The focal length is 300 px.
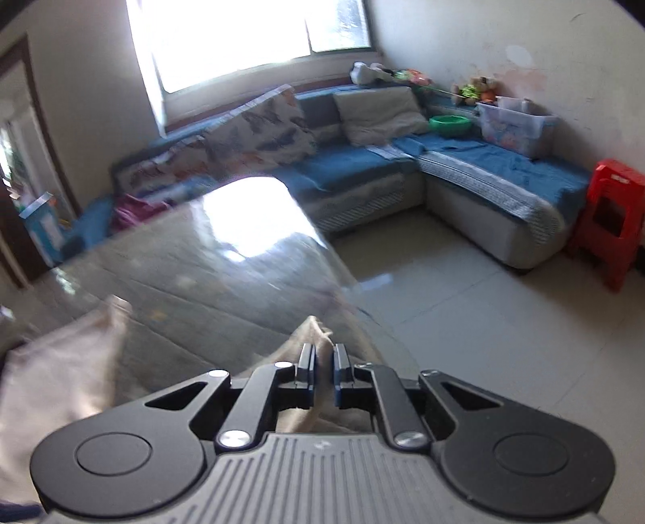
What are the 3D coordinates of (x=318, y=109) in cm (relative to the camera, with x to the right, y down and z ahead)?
(-3.7, -108.3, 167.9)

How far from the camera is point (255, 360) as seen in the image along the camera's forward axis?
224 mm

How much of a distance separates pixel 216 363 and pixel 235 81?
2498 mm

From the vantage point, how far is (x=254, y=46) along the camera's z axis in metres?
1.917

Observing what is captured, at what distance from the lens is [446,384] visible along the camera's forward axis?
8.1cm

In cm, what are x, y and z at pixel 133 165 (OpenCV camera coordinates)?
(-113.1, -68.4, 142.9)

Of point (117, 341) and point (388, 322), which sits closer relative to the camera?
point (117, 341)

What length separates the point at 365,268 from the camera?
50.54 inches

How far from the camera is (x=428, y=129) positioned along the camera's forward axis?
1625mm

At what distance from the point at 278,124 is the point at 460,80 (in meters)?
1.265

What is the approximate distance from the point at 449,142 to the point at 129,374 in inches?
67.66

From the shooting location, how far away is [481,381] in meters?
0.786

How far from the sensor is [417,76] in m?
1.748

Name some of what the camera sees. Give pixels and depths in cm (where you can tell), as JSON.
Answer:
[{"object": "blue corner sofa", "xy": [363, 169], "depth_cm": 134.7}, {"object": "red stool", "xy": [610, 218]}, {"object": "cream garment", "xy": [318, 331]}]

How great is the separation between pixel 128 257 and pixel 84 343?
6.86 inches

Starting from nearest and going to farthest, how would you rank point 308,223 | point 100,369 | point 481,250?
point 100,369, point 308,223, point 481,250

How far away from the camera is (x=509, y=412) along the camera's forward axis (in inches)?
2.31

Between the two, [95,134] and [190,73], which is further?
[190,73]
